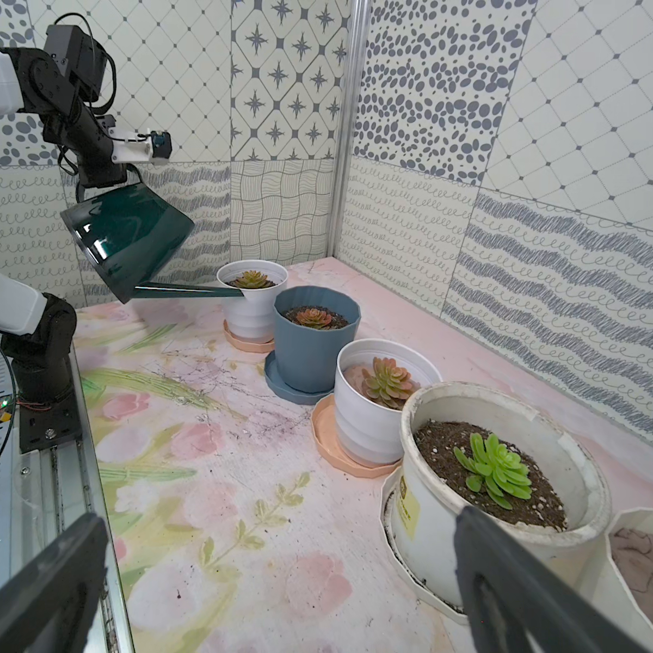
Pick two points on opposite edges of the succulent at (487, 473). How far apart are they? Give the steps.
Actual size ~ 5.2 cm
Edge pixels: (468, 487), (518, 454)
Size in pixels = sqrt((518 - 468)**2 + (487 - 454)**2) = 60 px
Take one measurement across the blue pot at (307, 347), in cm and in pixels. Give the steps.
Actual size ~ 17.0 cm
Edge pixels: (317, 286), (317, 392)
Size in pixels = 392 - 286 = 106 px
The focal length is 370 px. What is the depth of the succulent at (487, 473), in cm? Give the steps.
Depth = focal length * actual size / size in pixels = 370 * 5.2 / 60 = 32.1 cm
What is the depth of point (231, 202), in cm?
90.4
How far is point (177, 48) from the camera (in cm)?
70.3
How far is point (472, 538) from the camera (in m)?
0.086
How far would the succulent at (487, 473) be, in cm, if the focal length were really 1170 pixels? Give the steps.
Depth = focal length * actual size / size in pixels = 1170 * 5.2 / 60 = 101.4 cm
